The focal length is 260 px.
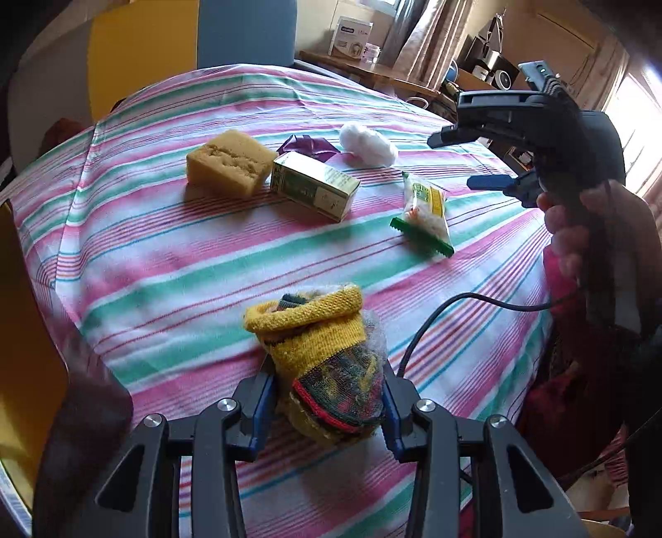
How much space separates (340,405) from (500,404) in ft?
0.510

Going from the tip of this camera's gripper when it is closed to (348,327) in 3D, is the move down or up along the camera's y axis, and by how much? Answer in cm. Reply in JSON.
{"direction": "up", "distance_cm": 2.0}

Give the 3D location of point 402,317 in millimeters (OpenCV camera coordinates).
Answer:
(54, 20, 171)

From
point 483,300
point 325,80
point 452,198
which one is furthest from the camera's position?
point 325,80

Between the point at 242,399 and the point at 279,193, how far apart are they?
18.1cm

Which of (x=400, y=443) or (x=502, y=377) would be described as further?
(x=502, y=377)

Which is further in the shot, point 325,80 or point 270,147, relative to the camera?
point 325,80

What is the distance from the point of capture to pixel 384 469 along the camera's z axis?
0.112 metres

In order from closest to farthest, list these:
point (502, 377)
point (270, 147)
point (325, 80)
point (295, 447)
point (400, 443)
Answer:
point (400, 443)
point (295, 447)
point (502, 377)
point (270, 147)
point (325, 80)

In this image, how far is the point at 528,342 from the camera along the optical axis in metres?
0.189

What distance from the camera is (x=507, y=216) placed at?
0.320 metres

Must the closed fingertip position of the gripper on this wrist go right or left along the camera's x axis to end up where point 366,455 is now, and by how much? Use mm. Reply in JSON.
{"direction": "right", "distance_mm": 22}

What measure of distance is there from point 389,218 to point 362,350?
172 millimetres

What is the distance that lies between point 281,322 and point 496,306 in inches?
8.17

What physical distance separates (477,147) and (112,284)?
775mm

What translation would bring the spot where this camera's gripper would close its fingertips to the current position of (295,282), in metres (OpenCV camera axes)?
(-0.020, -0.039, 0.037)

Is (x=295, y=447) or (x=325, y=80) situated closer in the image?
(x=295, y=447)

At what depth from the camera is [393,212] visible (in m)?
0.240

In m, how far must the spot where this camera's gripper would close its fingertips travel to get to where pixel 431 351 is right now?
0.080

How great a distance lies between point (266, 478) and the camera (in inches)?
3.88

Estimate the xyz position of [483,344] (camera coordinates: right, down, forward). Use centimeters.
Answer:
(12.7, 4.5, 17.4)

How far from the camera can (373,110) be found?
0.425 metres

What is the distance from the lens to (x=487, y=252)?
24.4 centimetres

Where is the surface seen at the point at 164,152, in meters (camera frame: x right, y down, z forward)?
(-0.186, -0.157, 0.220)

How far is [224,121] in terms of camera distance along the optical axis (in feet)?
0.922

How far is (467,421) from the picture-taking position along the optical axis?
0.226ft
